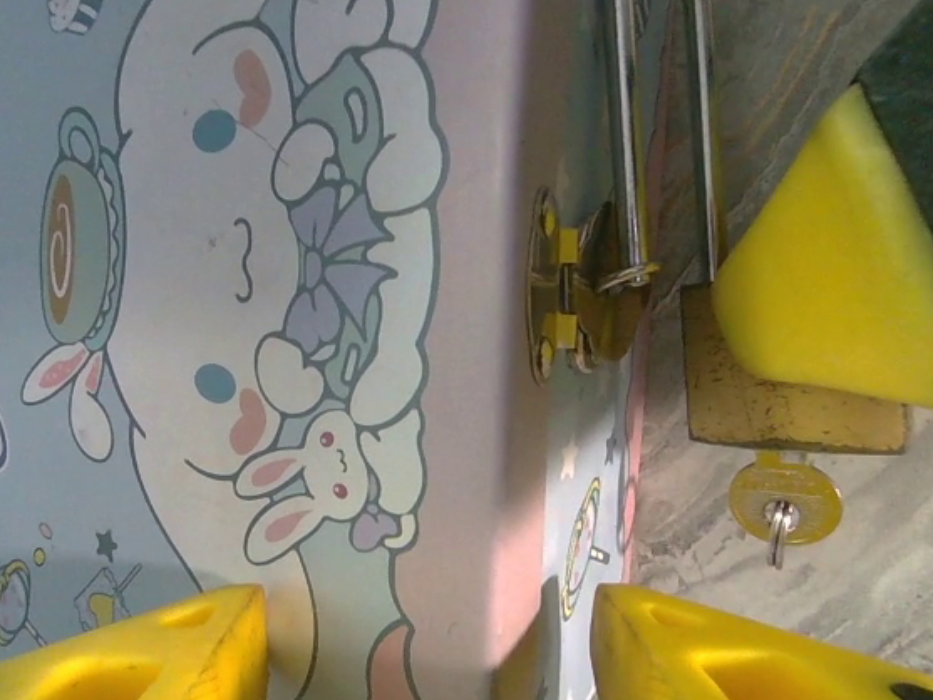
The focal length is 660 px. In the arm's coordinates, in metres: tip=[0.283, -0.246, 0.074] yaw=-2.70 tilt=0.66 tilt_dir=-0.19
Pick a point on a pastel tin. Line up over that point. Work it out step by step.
Pastel tin: at (297, 308)
Going straight down, the gripper lands at: (431, 623)
Error right in the image ≈ -0.007 m
Error up in the image ≈ 0.044 m
Image right, in the arm's axes = (cos(yaw), sin(yaw)) = (cos(-2.70), sin(-2.70)) = (-0.904, -0.427)
Image up, in the arm's axes = (-sin(yaw), cos(yaw)) = (0.427, -0.904)
Move = error right × image right + error up × image up = -0.007 × (-0.904, -0.427) + 0.044 × (0.427, -0.904) = (0.025, -0.037) m
Goal = tip + move = (0.283, -0.246) + (0.025, -0.037) = (0.308, -0.283) m
Distance to move = √(0.025² + (-0.037)²) = 0.045 m
Lined up before moving (within 0.02 m)? 0.045 ≥ 0.02, so no
